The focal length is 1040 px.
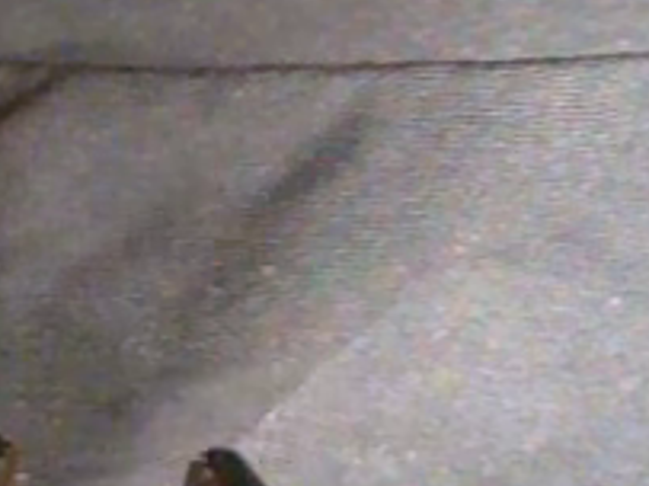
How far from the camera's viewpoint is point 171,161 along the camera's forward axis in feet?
0.391

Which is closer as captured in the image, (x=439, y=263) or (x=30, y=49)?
(x=30, y=49)

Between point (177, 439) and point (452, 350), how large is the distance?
0.126ft

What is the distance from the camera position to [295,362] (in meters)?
0.140

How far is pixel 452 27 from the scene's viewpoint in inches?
4.77

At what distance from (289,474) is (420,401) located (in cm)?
2.1

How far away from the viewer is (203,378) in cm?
13.6

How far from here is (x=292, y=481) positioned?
15.3 centimetres

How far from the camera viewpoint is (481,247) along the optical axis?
0.454 feet

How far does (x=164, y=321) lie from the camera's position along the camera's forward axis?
130 millimetres

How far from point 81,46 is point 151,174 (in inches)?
0.72

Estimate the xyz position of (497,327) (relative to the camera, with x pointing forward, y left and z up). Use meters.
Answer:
(0.147, -0.022, -0.011)

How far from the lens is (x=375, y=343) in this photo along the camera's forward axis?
142 mm

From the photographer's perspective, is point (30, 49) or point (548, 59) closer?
point (30, 49)

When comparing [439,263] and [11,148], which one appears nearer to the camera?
[11,148]

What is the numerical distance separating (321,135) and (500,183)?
0.080ft

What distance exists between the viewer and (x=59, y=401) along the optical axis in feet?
0.431

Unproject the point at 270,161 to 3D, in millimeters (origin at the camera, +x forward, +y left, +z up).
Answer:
(123, 7, 10)

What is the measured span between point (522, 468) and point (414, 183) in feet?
0.184

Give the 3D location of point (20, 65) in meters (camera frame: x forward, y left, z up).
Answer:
(0.107, 0.032, 0.019)
